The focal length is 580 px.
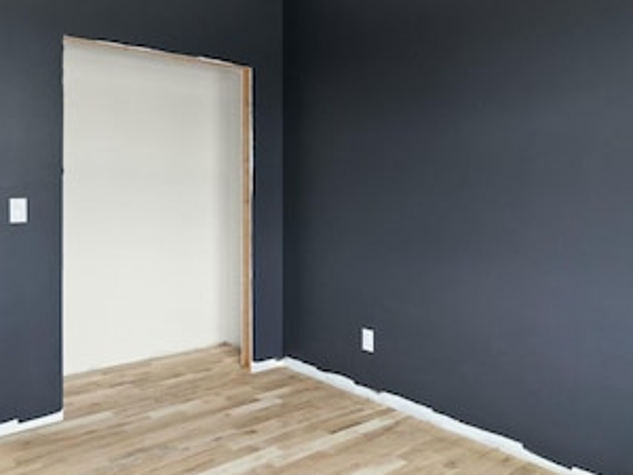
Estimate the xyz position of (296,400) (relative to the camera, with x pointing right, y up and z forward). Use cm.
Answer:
(-14, -93, 354)

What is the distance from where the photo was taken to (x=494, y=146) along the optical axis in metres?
2.89

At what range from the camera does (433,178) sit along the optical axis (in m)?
3.18

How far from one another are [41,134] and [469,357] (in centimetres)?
250

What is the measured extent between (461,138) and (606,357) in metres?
1.18

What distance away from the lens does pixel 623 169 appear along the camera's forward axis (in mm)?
2491

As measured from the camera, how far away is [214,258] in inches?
179

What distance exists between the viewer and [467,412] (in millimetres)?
3125

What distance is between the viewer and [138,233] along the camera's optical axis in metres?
4.12

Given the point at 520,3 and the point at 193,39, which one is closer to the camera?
the point at 520,3

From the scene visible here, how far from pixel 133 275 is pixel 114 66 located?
1.48m

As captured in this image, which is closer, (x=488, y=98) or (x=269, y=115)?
(x=488, y=98)

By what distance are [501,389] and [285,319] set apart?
1645 mm

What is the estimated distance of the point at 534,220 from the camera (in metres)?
2.78

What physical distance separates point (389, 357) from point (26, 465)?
1.95m

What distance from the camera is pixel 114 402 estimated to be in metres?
3.40

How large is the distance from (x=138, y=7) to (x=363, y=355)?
2.48m

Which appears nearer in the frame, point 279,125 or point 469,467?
point 469,467

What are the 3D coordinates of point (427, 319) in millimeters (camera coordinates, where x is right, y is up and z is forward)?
(578, -424, 3274)

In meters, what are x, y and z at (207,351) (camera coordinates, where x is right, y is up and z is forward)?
(-0.84, -0.84, 4.44)

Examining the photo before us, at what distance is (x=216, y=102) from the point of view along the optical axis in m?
4.44

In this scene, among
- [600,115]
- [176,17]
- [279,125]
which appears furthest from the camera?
[279,125]

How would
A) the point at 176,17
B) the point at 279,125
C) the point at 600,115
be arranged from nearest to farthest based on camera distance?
the point at 600,115, the point at 176,17, the point at 279,125
